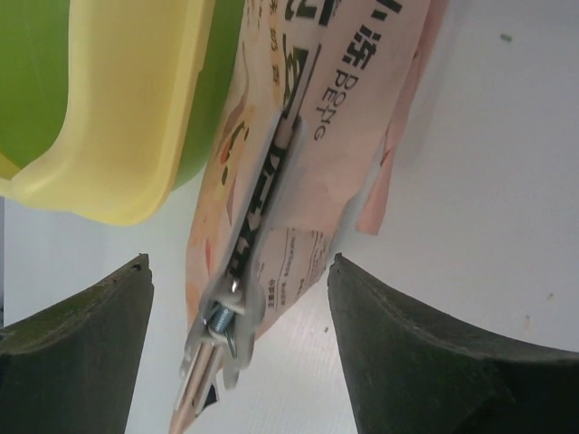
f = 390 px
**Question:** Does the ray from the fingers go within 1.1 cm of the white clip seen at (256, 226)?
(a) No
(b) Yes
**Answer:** a

